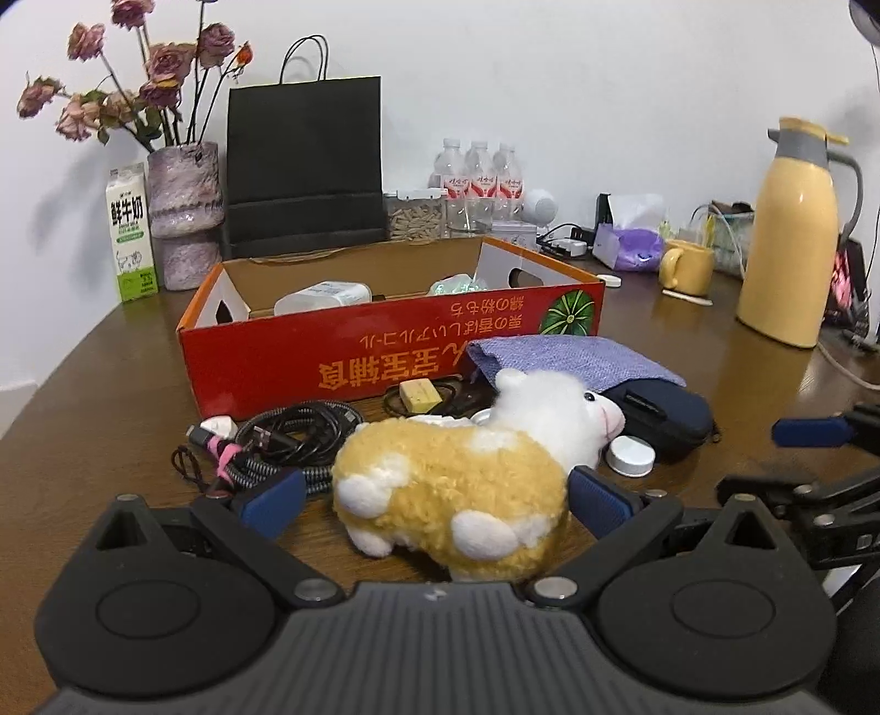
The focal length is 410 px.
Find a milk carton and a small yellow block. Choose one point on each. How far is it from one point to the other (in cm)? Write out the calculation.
Milk carton: pixel (126, 187), depth ≈ 47.9 cm
Small yellow block: pixel (419, 395), depth ≈ 27.1 cm
Offset in the image plane ≈ 58.6 cm
Depth offset = 47.9 - 27.1 = 20.8 cm
Straight-line distance = sqrt(offset in the image plane^2 + depth offset^2) = sqrt(58.6^2 + 20.8^2) = 62.2 cm
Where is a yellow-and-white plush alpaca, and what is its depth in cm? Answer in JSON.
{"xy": [474, 498], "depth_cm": 13.0}
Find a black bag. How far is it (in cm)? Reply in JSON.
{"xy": [664, 416], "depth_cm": 21.3}
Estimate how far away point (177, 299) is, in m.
0.536
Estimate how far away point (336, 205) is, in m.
0.613
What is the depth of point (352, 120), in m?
0.559
